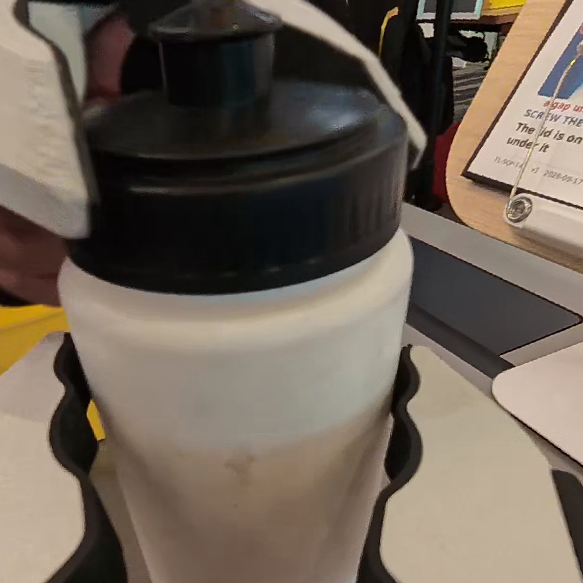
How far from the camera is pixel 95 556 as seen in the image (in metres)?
0.064

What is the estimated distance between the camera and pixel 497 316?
1.455 feet

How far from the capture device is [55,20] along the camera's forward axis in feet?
0.494

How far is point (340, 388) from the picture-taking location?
95mm

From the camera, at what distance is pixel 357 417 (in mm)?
102

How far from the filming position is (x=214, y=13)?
0.291 ft

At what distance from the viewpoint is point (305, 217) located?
0.080 m
